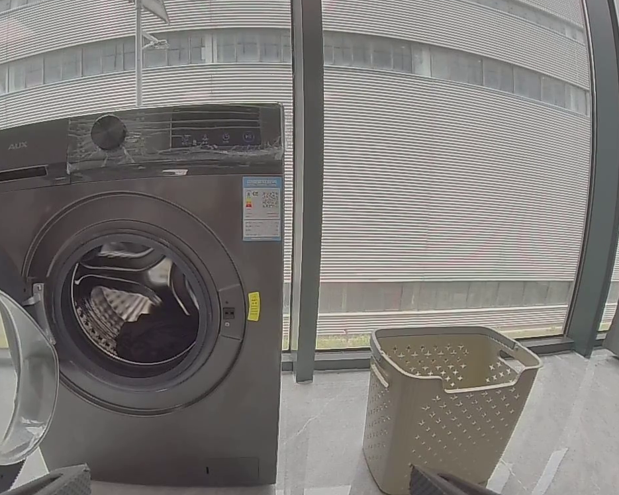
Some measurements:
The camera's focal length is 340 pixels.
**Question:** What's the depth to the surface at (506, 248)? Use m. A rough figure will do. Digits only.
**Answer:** 1.46

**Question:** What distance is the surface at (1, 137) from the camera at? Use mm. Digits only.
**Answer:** 466

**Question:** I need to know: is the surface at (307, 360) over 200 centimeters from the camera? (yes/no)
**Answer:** No

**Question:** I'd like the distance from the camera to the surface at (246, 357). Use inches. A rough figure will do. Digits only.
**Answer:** 25

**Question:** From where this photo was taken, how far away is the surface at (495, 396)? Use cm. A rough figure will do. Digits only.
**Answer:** 67

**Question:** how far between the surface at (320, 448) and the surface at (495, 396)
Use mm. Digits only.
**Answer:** 484

